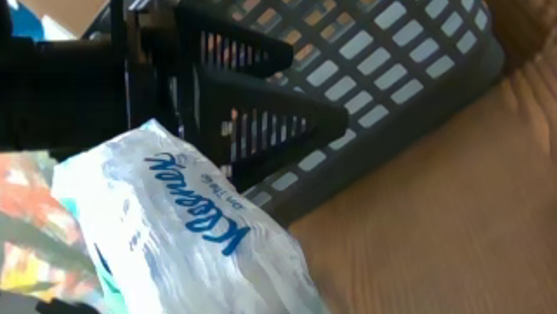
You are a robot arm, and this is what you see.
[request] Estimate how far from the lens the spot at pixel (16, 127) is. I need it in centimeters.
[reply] 26.0
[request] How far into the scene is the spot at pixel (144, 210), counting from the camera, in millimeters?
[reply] 85
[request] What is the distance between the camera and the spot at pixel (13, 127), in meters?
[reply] 0.259
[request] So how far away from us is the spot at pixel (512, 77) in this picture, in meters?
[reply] 0.506
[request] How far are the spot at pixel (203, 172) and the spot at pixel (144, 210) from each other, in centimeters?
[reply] 1.5
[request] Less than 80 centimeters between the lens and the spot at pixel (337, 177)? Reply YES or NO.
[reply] YES
